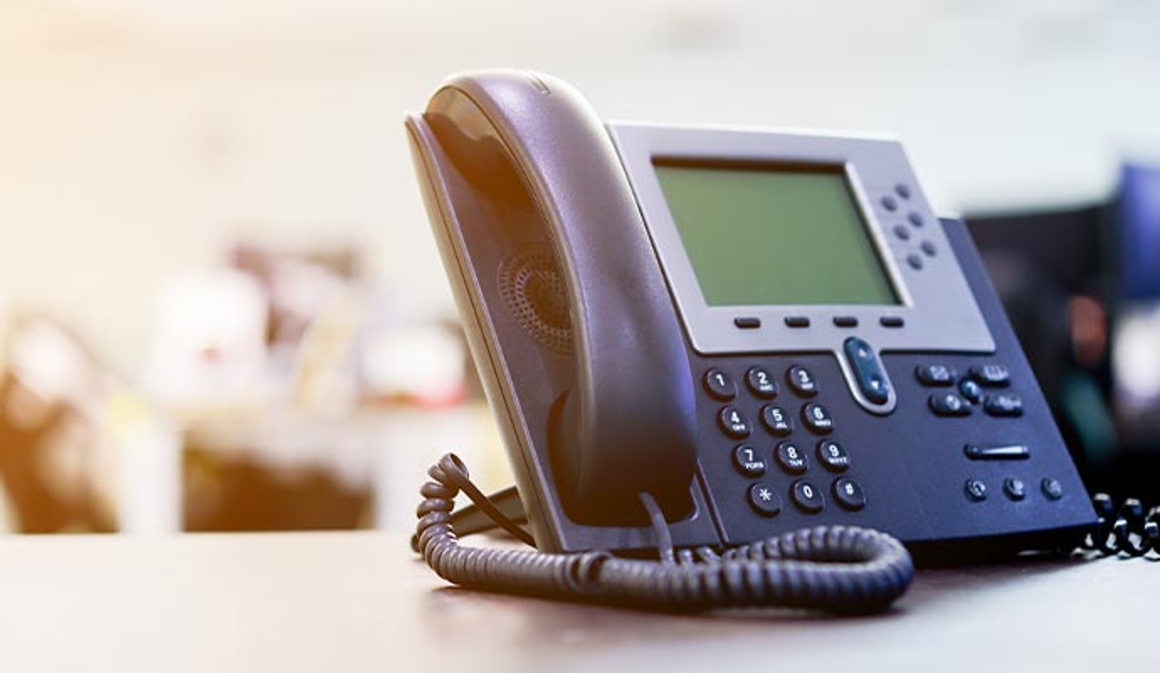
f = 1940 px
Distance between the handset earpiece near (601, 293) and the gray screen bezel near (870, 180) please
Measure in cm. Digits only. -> 21.7
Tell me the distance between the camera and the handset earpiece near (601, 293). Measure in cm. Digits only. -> 68.6
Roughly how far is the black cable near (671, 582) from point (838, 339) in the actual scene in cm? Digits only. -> 19.6
